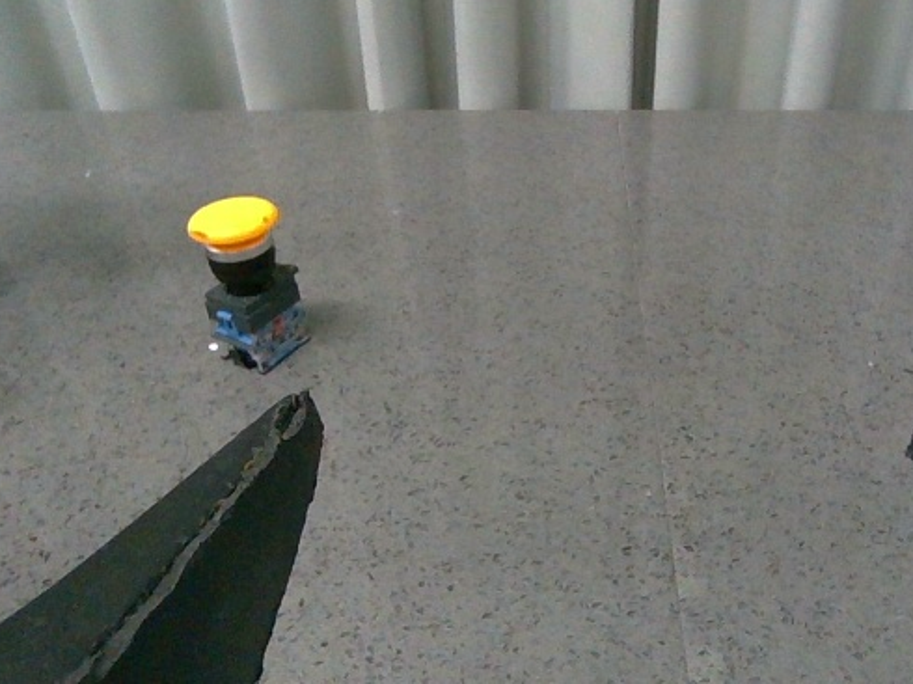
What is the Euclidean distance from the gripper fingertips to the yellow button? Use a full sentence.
Right now, the yellow button is 10.4 in from the gripper tips.
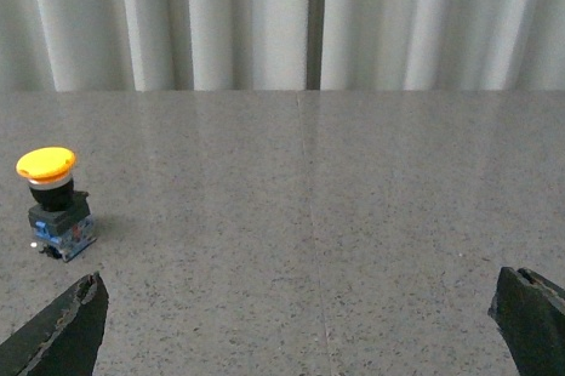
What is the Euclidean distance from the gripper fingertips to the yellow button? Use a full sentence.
Right now, the yellow button is 10.4 in from the gripper tips.
